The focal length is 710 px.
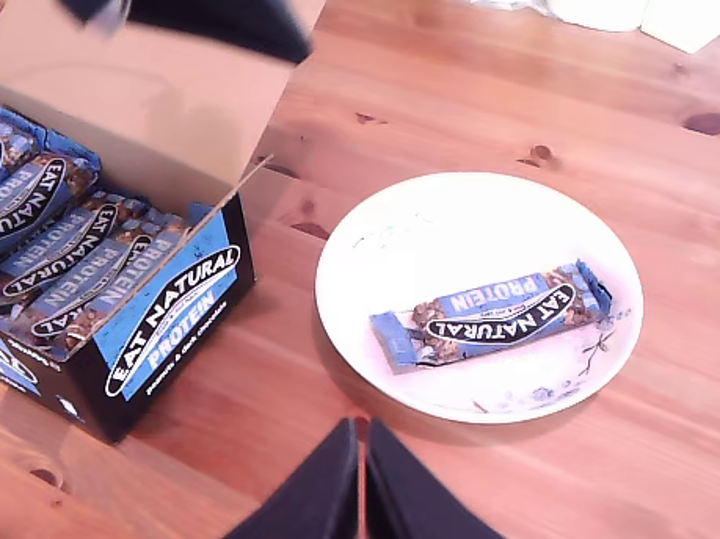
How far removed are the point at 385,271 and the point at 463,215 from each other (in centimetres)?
7.1

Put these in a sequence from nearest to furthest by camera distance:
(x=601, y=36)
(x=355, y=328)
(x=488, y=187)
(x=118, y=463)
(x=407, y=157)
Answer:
1. (x=118, y=463)
2. (x=355, y=328)
3. (x=488, y=187)
4. (x=407, y=157)
5. (x=601, y=36)

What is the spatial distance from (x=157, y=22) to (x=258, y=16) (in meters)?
0.035

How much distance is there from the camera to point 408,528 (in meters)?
0.089

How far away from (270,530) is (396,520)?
0.016 metres

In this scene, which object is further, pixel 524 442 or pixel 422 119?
pixel 422 119

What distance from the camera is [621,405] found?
41.7 centimetres

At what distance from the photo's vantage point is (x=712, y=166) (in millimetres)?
548

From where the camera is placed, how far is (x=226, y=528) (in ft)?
1.226

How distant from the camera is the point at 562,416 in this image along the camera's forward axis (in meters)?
0.413

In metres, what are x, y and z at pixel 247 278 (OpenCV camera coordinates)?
(-0.075, 0.006, 0.468)

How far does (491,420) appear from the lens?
0.370 meters

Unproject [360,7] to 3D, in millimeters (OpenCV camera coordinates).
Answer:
(0, -259, 712)

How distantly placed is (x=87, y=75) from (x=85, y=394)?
0.217m

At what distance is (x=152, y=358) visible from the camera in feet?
1.298

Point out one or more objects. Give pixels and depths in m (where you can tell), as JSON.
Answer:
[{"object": "carton box", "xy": [72, 248]}, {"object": "plate", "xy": [378, 235], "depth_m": 0.482}]

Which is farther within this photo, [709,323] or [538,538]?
[709,323]

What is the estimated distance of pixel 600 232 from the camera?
1.504 ft
